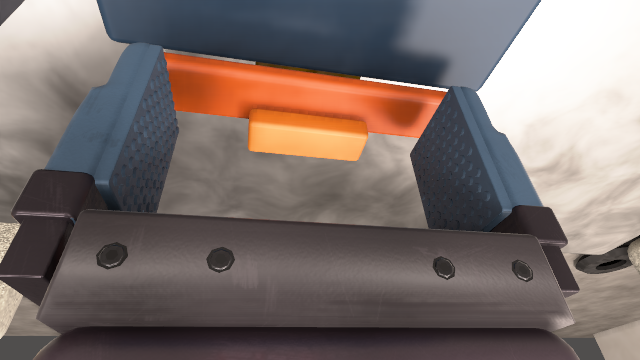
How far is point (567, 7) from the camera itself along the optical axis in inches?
8.48

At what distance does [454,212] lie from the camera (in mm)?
112

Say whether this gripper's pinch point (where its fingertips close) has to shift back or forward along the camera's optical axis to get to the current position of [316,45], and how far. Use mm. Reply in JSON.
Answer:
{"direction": "forward", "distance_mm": 18}

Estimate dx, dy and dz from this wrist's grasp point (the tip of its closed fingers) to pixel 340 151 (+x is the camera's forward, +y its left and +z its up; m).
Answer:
(0.023, -0.013, -0.014)

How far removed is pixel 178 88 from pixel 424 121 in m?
0.103

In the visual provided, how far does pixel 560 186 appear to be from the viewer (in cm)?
37.4

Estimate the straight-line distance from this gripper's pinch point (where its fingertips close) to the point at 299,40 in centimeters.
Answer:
3.6

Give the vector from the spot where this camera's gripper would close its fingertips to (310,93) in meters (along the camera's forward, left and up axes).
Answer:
(0.009, -0.001, 0.008)

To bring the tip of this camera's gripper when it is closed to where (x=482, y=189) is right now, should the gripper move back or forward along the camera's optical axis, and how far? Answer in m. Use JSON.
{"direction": "back", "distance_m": 0.028}

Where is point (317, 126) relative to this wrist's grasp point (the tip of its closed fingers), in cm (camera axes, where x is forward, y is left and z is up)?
(1.4, -0.3, -0.4)

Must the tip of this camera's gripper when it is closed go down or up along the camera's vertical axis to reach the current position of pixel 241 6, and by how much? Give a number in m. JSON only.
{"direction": "up", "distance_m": 0.040}

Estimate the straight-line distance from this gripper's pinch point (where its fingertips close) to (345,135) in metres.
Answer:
0.023

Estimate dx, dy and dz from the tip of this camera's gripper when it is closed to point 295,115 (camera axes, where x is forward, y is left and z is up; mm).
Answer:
(15, 6, 0)

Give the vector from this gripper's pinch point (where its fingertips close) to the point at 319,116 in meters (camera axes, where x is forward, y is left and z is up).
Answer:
(0.018, -0.004, 0.001)

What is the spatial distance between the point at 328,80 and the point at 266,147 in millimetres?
38

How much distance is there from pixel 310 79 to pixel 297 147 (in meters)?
0.029

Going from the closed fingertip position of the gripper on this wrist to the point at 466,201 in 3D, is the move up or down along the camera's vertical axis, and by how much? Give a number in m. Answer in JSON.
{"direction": "down", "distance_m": 0.033}

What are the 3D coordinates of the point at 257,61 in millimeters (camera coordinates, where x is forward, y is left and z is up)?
(153, 27, 52)

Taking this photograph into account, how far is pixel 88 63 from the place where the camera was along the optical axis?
23.3 centimetres

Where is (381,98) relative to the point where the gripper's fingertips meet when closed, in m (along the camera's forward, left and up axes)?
(0.013, -0.029, 0.007)
